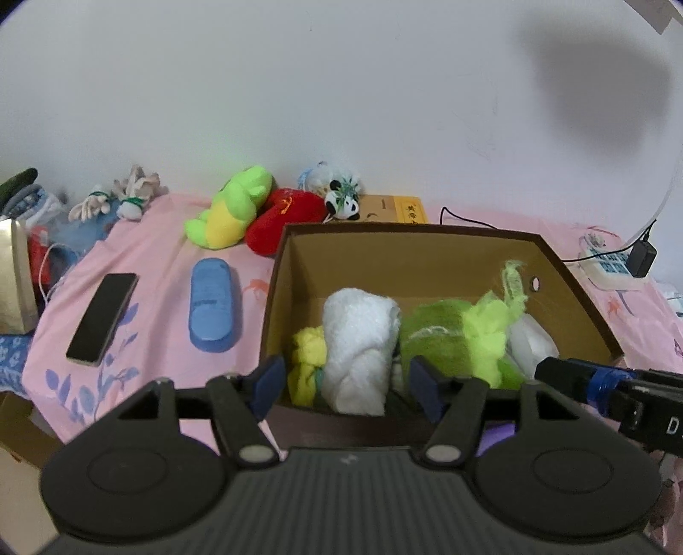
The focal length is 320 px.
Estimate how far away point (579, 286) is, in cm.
28.8
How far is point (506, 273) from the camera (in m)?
0.254
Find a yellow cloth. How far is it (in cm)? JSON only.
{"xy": [308, 358], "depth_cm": 30.0}
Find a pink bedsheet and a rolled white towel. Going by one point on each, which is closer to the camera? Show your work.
Pink bedsheet: pixel (162, 324), depth ≈ 35.9 cm
Rolled white towel: pixel (358, 341), depth ≈ 23.6 cm
Compare the depths: 23.6 < 35.9
Closer to the camera: rolled white towel
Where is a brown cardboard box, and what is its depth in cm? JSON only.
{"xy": [567, 281], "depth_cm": 30.9}
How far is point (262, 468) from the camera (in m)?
0.055
